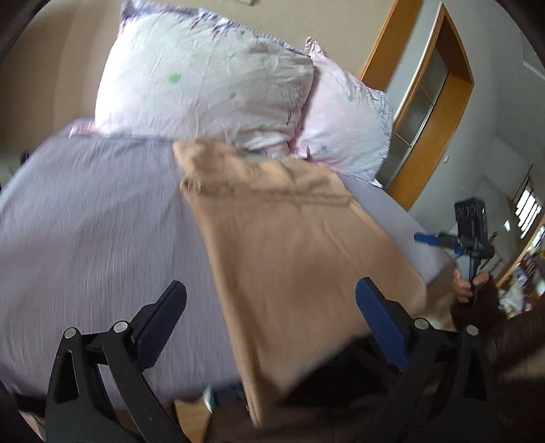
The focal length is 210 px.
[request] Which lies at the greater depth: the point at [141, 73] or the bed at [95, 218]?
[reply] point at [141, 73]
[request] Give me the range from the camera to the tan garment at [290, 245]. (Unit: cm) Digits only.
[reply] 28.2
[request] Is the point at [220, 340] more distant from the camera than 30 cm?
[reply] No
[request] what is distance of the point at [243, 109] to the camera
(Unit: cm) Digits only.
[reply] 42.0
[request] Say how far the tan garment at [290, 245] is from the bed at [95, 218]. (Unit: cm) Digits only.
[reply] 25.1
[request] From the camera, how far is the point at [264, 174]? (Unit: cm) Digits only.
[reply] 42.9
[request] Give the depth of the point at [350, 298] relative to the camera. (Unit: cm) Digits only.
[reply] 24.1
[request] How far away does the point at [269, 251] sit from the point where this was shot? (Unit: cm) Digits only.
[reply] 25.9
